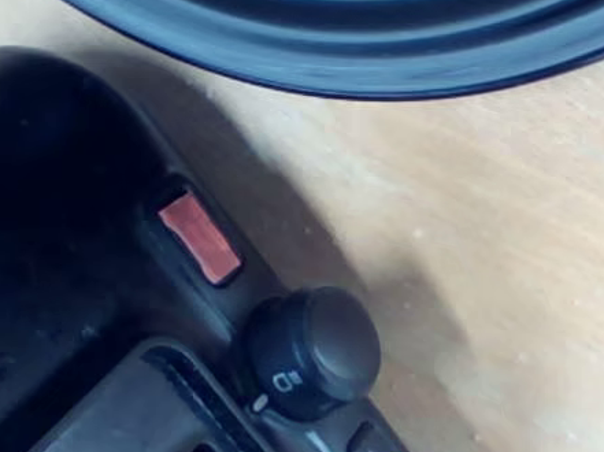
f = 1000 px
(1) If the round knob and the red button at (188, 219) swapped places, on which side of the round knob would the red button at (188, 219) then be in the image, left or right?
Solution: Right.
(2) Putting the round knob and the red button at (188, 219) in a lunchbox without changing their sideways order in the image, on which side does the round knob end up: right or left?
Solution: Right.
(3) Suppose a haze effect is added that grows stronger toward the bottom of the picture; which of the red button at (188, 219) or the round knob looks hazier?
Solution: The round knob.
